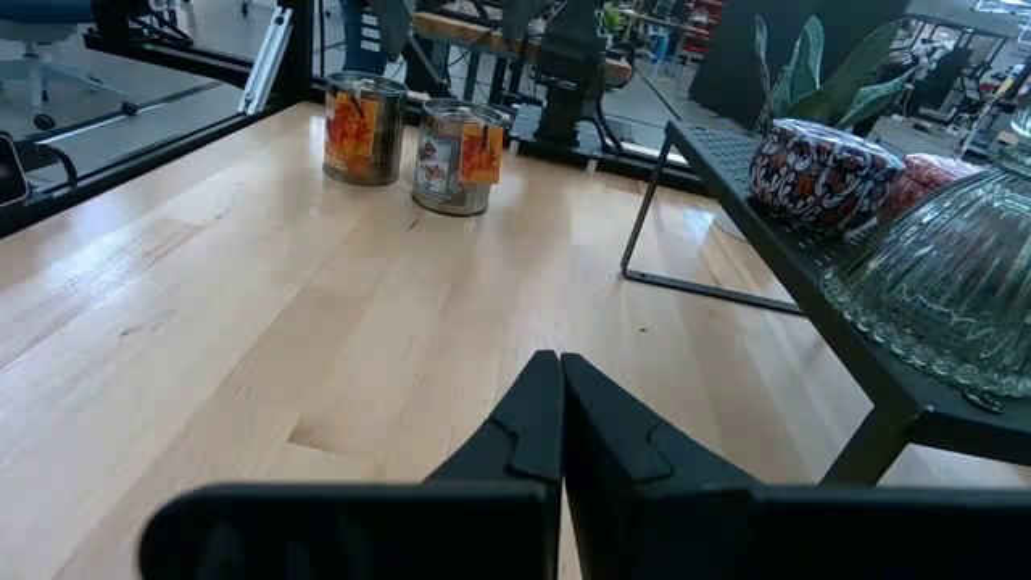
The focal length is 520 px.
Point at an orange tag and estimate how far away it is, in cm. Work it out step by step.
Pixel: (480, 137)
Edges: (479, 183), (482, 126)
Span in the image = √((482 − 479)² + (183 − 126)²) = 57 px
Real span ≈ 4.9 cm
Distance = focal length × real span ÷ span in the image = 520 × 4.9 ÷ 57 = 44.7 cm
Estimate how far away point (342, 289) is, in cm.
35.5
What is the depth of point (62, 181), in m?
0.367
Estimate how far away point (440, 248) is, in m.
0.432
